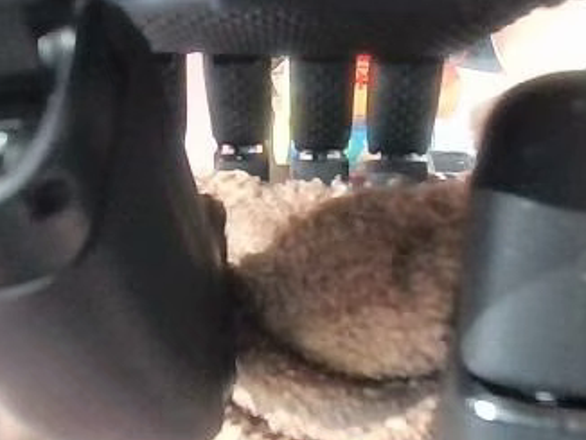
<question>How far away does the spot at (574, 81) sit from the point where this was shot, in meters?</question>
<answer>It's 0.067 m away.</answer>
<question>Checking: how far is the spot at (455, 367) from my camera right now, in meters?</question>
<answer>Depth: 0.071 m.</answer>
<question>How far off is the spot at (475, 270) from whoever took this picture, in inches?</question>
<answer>Roughly 2.7 in from the viewpoint.</answer>
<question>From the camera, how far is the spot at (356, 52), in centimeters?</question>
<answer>I'd estimate 8.3 cm.</answer>
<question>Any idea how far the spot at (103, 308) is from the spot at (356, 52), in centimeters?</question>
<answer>About 5.2 cm apart.</answer>
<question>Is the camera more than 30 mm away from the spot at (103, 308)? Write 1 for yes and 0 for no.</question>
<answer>1</answer>
